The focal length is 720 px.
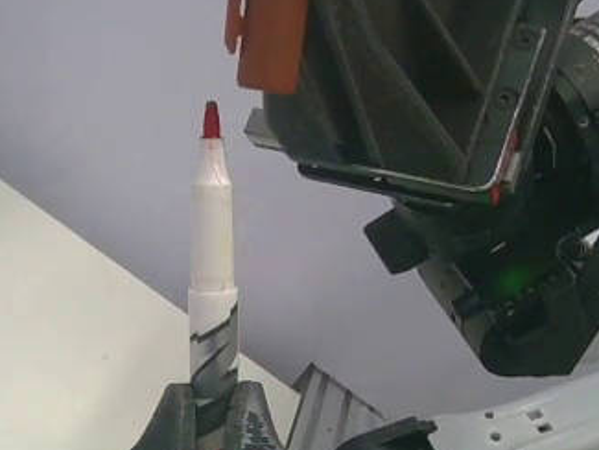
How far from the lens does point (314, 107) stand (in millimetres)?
168

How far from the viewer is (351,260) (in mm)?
725

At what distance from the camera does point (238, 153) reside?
70.9cm

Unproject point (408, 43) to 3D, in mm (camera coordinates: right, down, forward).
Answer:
(25, -41, 169)

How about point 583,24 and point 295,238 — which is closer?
point 583,24

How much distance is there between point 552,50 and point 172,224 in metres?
0.571

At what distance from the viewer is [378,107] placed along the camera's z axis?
163 millimetres

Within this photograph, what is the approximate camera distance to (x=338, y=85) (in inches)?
6.26

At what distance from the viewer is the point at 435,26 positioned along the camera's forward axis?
16.8 cm

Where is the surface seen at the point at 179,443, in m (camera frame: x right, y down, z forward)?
(-0.018, 0.033, 0.105)

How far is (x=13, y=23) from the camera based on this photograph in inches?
27.75

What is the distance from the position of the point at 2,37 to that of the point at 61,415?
1.348ft

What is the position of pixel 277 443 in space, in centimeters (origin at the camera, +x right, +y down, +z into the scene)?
(-0.3, 3.3, 10.8)

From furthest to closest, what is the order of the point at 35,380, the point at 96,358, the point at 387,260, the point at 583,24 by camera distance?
the point at 96,358 → the point at 35,380 → the point at 387,260 → the point at 583,24

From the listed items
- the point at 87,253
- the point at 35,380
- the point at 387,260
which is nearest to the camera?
the point at 387,260

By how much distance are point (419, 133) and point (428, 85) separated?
2.0 cm

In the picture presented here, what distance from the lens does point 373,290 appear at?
0.730 metres

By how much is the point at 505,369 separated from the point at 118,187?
50.9cm

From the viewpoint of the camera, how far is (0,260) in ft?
1.921

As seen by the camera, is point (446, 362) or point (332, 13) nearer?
point (332, 13)

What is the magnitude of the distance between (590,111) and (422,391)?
0.538m

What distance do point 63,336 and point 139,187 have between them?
217 millimetres

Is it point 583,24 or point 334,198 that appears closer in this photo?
point 583,24
